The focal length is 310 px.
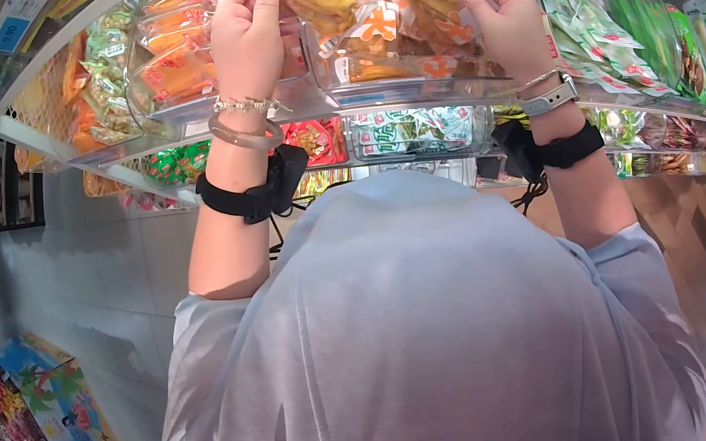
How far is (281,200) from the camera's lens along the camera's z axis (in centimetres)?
30.7

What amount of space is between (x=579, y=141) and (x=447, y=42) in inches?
7.56

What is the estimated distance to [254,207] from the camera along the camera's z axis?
10.22 inches

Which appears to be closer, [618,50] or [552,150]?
[552,150]

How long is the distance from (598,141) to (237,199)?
320 mm

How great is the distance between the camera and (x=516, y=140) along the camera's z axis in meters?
0.264

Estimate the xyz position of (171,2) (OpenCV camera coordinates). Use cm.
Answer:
(-24.0, -27.0, 27.4)

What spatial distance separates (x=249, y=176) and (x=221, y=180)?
0.079 feet

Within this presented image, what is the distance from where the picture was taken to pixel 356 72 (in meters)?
0.311

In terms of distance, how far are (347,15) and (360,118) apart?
36.0cm

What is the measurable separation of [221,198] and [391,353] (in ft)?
0.579

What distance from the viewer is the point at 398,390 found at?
154 mm

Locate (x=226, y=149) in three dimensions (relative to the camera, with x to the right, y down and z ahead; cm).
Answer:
(-10.0, -5.4, 22.6)

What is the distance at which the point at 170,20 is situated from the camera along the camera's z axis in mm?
289

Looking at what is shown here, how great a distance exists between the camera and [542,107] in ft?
0.692

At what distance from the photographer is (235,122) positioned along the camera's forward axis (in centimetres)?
21.1

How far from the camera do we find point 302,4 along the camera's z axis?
0.212 m

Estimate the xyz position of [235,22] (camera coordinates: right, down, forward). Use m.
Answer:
(-0.089, -0.141, 0.181)

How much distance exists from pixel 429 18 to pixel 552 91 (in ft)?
0.512
